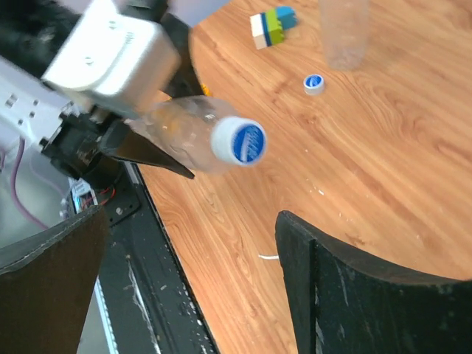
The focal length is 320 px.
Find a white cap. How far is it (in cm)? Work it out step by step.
Position in the image: (239, 136)
Opposite edges: (232, 164), (244, 118)
Size in the image = √((244 − 232)² + (164 − 118)²) = 48 px
True size ≈ 2.9 cm
Depth = focal length × true size / size in the image = 320 × 2.9 / 48 = 19.3 cm
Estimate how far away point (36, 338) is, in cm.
8.8
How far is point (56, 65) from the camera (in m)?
0.147
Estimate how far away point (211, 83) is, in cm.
60.7
